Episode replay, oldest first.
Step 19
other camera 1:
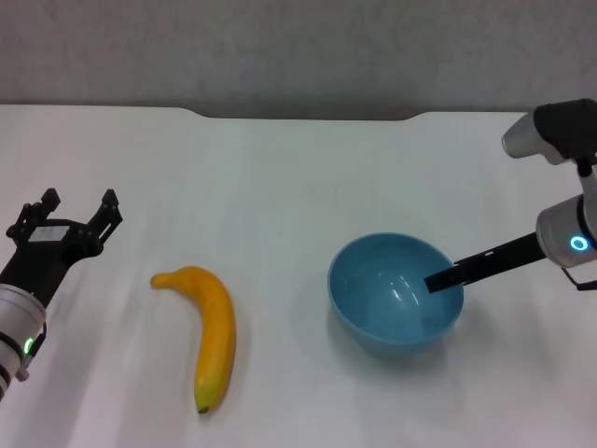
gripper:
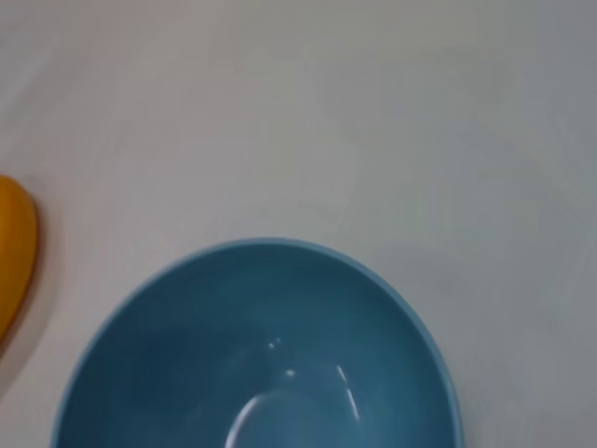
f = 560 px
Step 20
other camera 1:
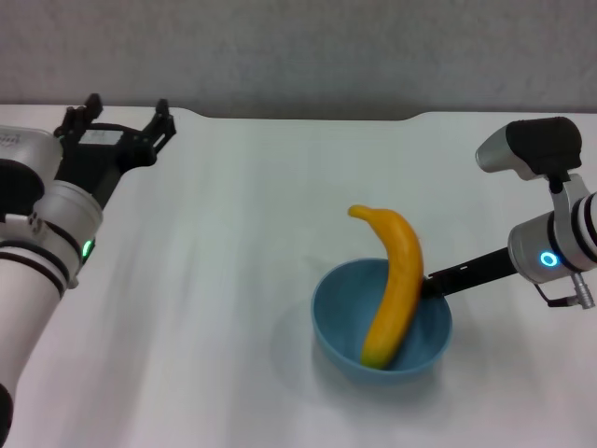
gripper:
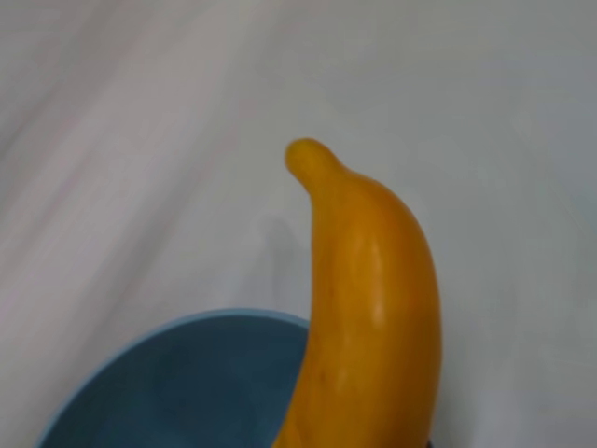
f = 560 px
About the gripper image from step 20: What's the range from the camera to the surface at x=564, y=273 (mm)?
231 mm
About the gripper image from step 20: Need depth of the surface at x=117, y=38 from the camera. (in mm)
352 mm
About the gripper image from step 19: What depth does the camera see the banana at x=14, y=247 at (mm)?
301 mm
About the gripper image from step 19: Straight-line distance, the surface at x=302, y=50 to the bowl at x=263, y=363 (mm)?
186 mm
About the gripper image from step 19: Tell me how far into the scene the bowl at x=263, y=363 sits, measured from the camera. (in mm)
244 mm
